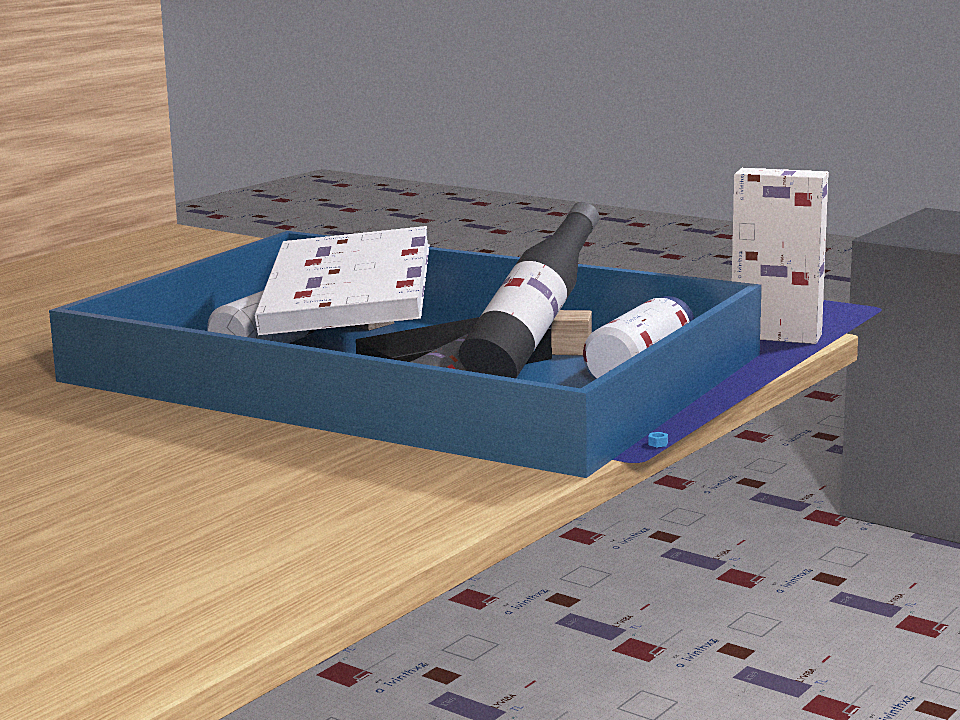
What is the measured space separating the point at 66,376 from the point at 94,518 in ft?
1.24

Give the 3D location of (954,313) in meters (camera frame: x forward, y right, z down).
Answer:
(3.474, 0.979, -0.096)

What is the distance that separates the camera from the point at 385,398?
1501 millimetres

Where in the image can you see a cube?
[570,332]

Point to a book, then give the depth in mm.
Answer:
[345,281], 1726 mm

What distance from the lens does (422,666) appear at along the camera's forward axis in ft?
10.21

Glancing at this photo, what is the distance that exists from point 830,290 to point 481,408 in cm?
435.9

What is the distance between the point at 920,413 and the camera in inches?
140.80

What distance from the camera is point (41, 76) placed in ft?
7.23

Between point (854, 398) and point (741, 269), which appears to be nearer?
point (741, 269)

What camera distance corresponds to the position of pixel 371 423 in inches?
59.69

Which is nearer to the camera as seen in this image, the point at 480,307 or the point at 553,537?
the point at 480,307

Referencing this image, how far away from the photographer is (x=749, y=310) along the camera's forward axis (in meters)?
1.70

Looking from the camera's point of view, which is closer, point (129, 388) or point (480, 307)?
point (129, 388)

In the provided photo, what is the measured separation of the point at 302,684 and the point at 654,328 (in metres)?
1.61

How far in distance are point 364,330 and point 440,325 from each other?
0.463 ft

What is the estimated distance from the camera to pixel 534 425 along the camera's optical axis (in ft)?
4.69

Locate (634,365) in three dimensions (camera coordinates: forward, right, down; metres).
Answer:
(1.472, 0.135, 0.005)

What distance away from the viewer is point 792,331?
5.848ft
